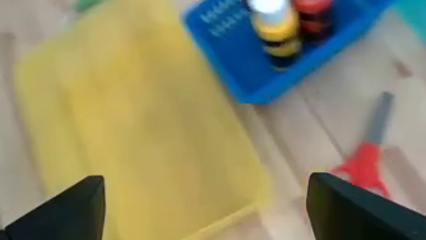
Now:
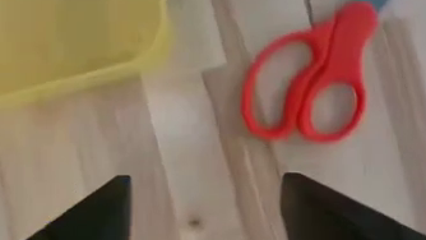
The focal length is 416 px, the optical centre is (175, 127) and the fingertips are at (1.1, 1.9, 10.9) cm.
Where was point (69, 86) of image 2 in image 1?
[220, 225]
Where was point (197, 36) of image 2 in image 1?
[283, 180]
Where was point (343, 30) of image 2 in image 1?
[363, 158]
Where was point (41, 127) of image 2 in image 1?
out of view
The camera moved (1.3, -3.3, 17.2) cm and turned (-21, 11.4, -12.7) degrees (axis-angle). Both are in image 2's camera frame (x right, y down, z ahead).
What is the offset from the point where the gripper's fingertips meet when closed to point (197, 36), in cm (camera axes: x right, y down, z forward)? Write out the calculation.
In image 1: (283, 180)
Lens distortion: small
With the camera's turn undone = (283, 180) rotated by (21, -11.4, 12.7) degrees = (201, 40)
Parallax in x = 201 − 197 = 4 px, too small to triangulate
Depth ≈ 21.1 cm
Right of the camera = (x − centre x) × depth / focal length = (197 − 175) × 21.1 / 416 = 1.1 cm
Down from the camera = (y − centre y) × depth / focal length = (36 − 127) × 21.1 / 416 = -4.6 cm
From the fingertips = (right, down, depth) − fingertips = (1.1, -4.6, 21.1) − (1.1, 1.9, 10.9) = (0.0, -6.5, 10.2) cm
Between the fingers? no
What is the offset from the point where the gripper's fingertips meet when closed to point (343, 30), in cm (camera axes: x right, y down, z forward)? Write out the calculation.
In image 1: (363, 158)
Lens distortion: small
With the camera's turn undone = (363, 158) rotated by (21, -11.4, 12.7) degrees = (279, 37)
Parallax in x = 279 − 343 = -64 px
Pixels from centre = 279 − 175 = 104 px
Depth = (focal length × move right − pixels from centre × move ahead) / parallax = (416 × 1.3 − 104 × 17.2) / (-64) = (540.8 − 1788.8) / (-64) = -1248 / (-64) = 19.5 cm
Right of the camera = (x − centre x) × depth / focal length = (343 − 175) × 19.5 / 416 = 7.9 cm
Down from the camera = (y − centre y) × depth / focal length = (30 − 127) × 19.5 / 416 = -4.5 cm
From the fingertips = (right, down, depth) − fingertips = (7.9, -4.5, 19.5) − (1.1, 1.9, 10.9) = (6.8, -6.4, 8.6) cm
Between the fingers? no
